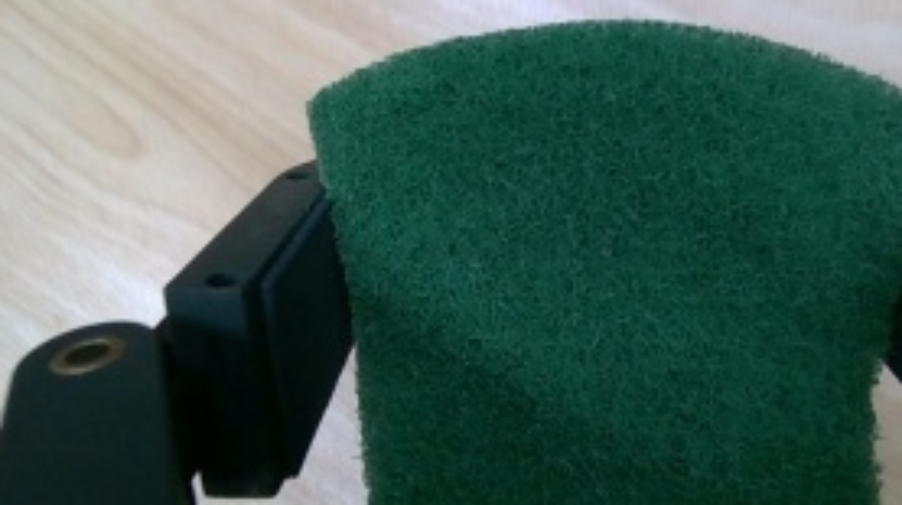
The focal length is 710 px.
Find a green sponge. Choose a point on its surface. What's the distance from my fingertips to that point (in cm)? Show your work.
Where the fingertips would meet: at (605, 216), depth ≈ 11.2 cm
Green sponge: at (623, 187), depth ≈ 8.1 cm
Forward = object depth - fingertip depth = 8.1 - 11.2 = -3.1 cm
Right of the fingertips ≈ 0.0 cm
Down from the fingertips ≈ -0.5 cm
Total distance = sqrt(forward^2 + right^2 + down^2) = sqrt((-3.1)^2 + 0.0^2 + (-0.5)^2) = 3.1 cm
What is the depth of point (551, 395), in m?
0.080
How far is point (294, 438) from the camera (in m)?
0.074
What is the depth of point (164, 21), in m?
0.172
